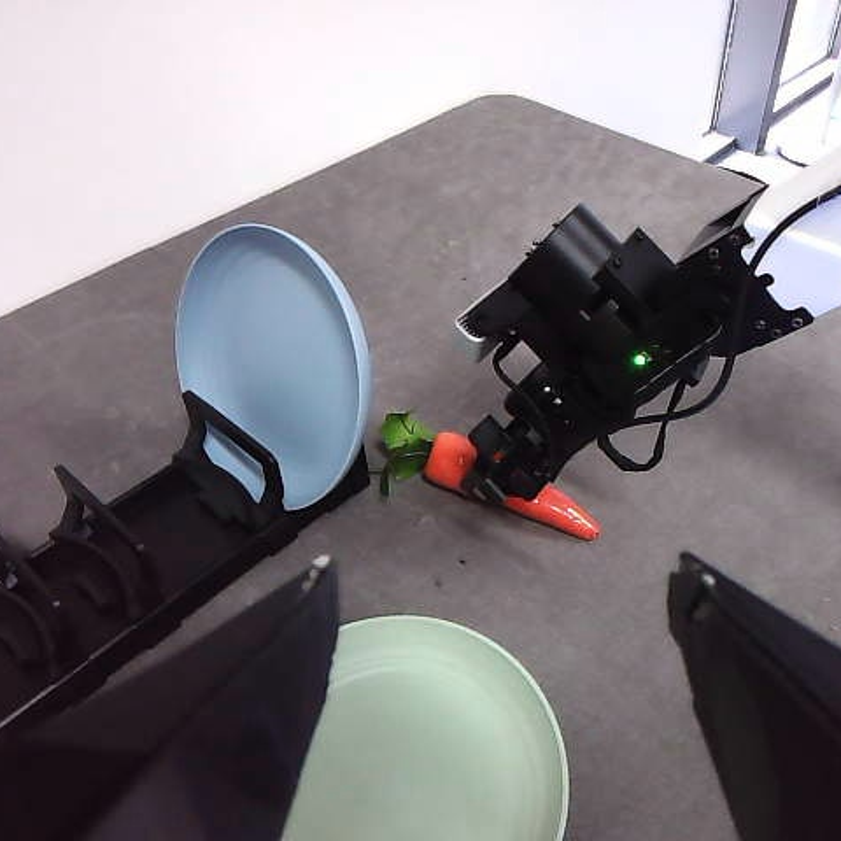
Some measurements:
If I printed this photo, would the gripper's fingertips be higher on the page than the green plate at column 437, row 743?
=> yes
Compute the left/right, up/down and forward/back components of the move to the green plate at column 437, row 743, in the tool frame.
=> 1.6 in to the left, 10.5 in down and 10.0 in forward
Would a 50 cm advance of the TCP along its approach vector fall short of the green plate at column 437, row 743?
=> no
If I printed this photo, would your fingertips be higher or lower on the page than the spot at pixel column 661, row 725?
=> higher
